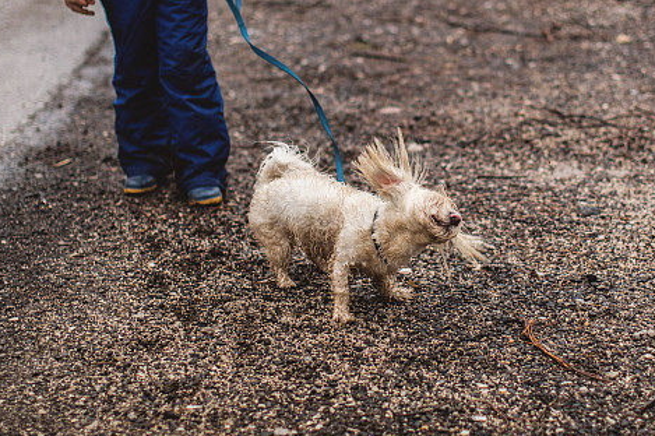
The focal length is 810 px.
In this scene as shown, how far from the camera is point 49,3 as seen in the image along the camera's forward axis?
6.53 m

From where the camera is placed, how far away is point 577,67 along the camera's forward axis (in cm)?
524

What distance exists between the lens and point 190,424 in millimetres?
2718

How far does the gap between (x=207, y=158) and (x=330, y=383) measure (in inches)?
61.8

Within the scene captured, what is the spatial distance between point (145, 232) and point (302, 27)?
2.82 meters

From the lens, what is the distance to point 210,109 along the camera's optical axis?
13.0 ft

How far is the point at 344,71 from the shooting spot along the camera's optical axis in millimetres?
5407

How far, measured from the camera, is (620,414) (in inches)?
103

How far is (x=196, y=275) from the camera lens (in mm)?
3493

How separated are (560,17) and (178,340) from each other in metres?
4.22

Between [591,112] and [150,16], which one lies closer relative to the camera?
[150,16]

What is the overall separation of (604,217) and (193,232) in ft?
6.30

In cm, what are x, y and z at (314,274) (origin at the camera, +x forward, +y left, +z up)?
(349, 5, -24)

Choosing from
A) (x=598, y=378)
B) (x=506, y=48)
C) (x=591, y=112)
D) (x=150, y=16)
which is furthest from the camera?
(x=506, y=48)

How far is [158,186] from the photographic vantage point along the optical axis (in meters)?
4.24

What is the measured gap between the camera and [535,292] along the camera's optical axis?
3.25 meters

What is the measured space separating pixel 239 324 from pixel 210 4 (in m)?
4.13

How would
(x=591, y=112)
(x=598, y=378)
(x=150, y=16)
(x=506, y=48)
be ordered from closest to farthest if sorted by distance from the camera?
(x=598, y=378), (x=150, y=16), (x=591, y=112), (x=506, y=48)

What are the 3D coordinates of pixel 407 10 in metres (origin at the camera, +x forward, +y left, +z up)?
(6.26, -0.63, 1.64)

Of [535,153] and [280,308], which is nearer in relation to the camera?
[280,308]

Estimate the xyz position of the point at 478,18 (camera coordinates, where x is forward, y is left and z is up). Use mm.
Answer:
(6072, -1161, 1537)

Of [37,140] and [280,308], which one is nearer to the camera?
[280,308]

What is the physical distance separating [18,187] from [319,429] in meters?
2.40
